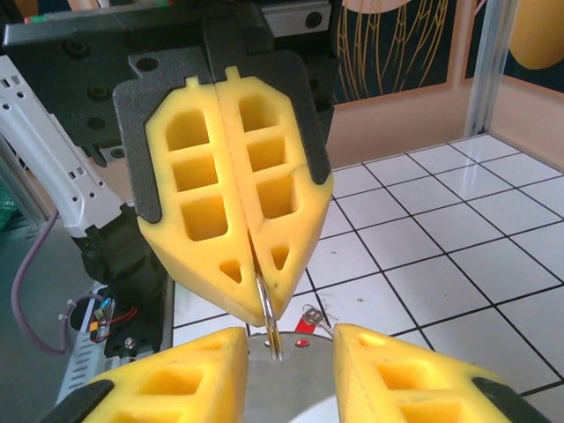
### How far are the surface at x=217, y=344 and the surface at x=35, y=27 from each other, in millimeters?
About 96 mm

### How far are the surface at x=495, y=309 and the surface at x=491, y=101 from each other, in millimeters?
About 575 mm

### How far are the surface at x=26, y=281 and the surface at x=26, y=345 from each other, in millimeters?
About 155 mm

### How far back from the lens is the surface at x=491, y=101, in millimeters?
About 795 mm

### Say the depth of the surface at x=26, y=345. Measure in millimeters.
About 476 mm

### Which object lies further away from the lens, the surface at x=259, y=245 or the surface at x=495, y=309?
The surface at x=495, y=309

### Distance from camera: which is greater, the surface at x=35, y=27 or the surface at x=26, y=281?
The surface at x=26, y=281

